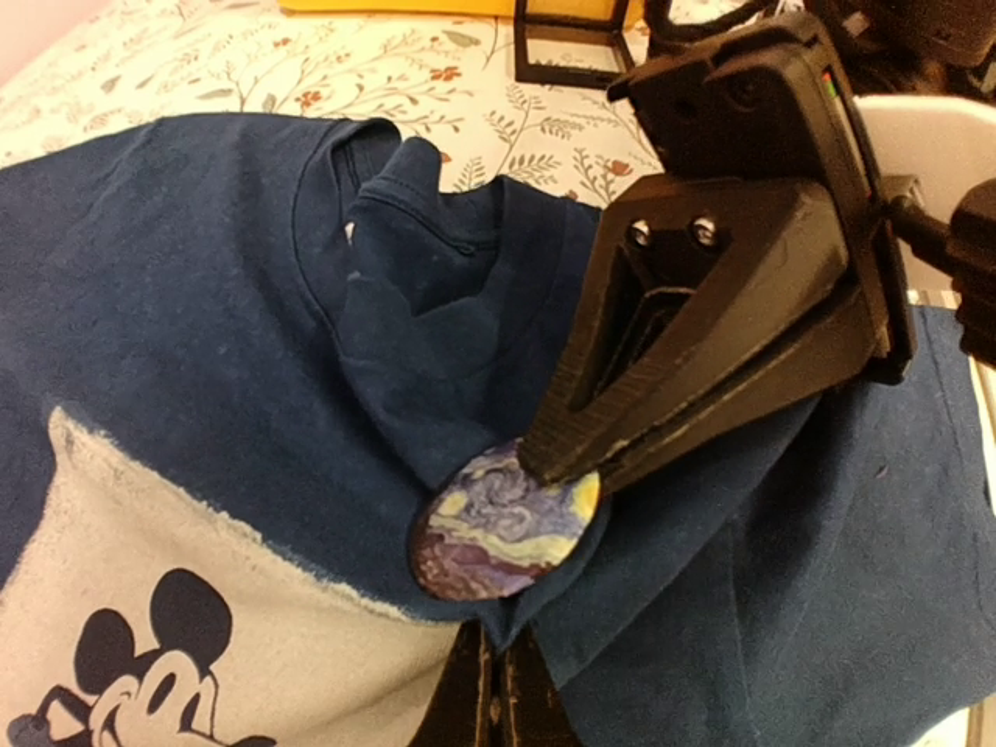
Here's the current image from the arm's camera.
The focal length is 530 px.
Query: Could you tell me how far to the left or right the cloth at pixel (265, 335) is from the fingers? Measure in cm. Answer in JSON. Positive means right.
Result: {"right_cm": -7}
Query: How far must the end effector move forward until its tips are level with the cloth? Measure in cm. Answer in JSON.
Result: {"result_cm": 9}
